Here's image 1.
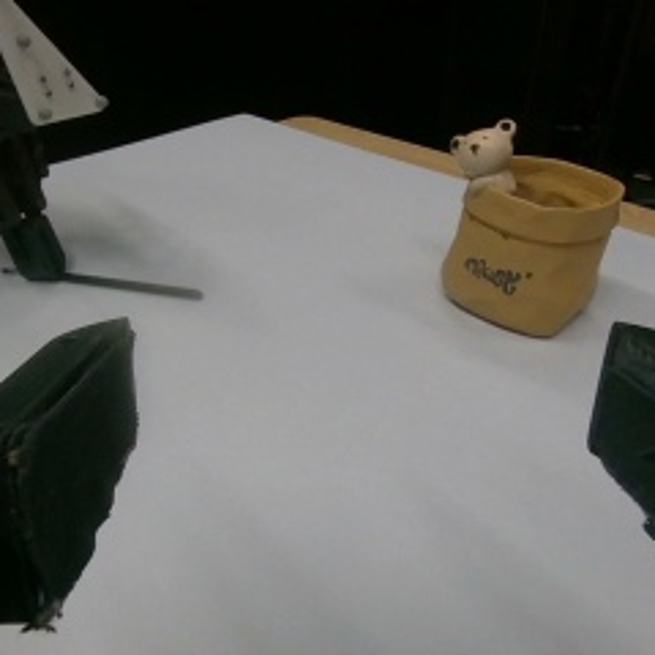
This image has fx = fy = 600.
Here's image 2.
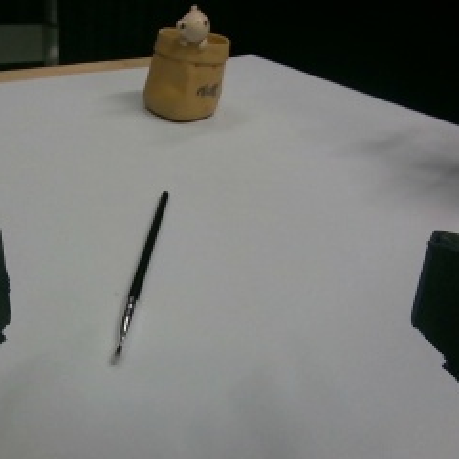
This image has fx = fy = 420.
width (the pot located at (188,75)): 0.074 metres
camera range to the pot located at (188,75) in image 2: 0.404 metres
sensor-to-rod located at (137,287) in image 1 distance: 0.381 metres
